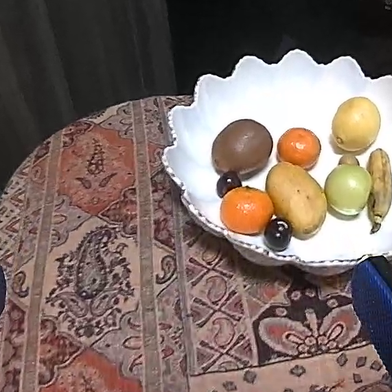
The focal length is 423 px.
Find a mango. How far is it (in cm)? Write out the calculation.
Pixel: (295, 200)
Endpoints: (276, 215), (315, 181)
Apparent size = √((315 − 276)² + (215 − 181)²) = 52 px
Physical size ≈ 4.9 cm
Depth = focal length × physical size / apparent size = 423 × 4.9 / 52 = 39.9 cm
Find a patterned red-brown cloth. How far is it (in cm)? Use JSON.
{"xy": [115, 359], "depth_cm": 30.9}
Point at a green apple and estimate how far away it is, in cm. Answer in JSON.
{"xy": [349, 191], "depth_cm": 36.4}
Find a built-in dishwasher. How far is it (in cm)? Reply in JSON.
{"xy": [356, 30], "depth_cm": 55.4}
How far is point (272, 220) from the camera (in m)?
0.36
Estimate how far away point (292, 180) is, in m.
0.38
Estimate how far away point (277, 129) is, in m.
0.48
